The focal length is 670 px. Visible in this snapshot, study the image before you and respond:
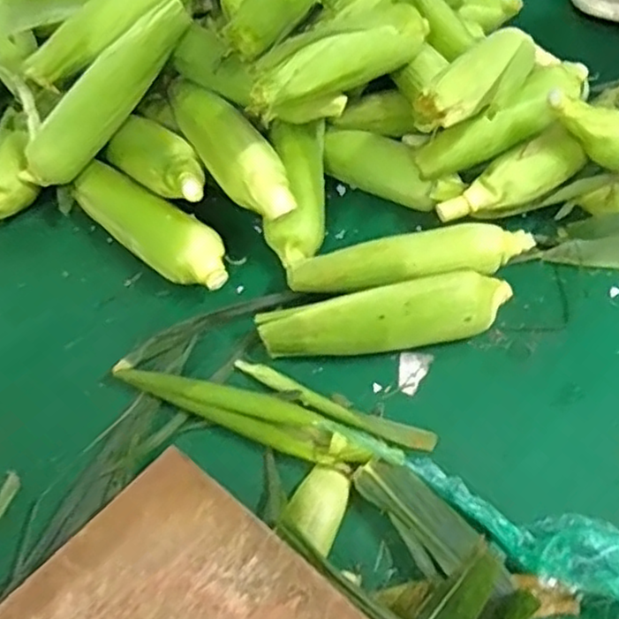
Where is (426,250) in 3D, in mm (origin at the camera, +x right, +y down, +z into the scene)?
(110, -55, 617)

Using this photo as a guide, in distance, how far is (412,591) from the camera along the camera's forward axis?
0.478m

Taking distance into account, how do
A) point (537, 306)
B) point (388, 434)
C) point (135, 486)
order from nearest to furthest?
point (135, 486), point (388, 434), point (537, 306)

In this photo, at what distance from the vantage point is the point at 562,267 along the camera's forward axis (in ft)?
2.184

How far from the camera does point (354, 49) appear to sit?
58.5cm

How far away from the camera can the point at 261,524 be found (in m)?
0.501

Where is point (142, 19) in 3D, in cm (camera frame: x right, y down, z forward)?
(-16.1, -28.0, 64.3)

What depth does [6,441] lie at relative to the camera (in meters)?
0.571

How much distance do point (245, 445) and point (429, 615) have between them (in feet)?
0.635

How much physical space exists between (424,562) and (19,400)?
36.0 centimetres

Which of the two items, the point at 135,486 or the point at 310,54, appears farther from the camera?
the point at 310,54

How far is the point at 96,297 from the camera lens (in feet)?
2.163

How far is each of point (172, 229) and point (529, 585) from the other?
0.413 metres

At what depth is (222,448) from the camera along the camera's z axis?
22.43 inches

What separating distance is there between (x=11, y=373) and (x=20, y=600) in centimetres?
20.9

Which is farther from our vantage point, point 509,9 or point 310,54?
point 509,9

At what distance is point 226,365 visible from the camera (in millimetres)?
607

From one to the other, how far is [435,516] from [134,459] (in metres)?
0.239

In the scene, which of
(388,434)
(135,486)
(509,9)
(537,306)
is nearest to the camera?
(135,486)

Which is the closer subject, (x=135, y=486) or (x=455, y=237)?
(x=135, y=486)

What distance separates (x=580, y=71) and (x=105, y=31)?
48.4 centimetres

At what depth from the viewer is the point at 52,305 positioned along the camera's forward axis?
66.0cm

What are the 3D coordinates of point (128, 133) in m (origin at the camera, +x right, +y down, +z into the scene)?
(-0.184, -0.180, 0.691)
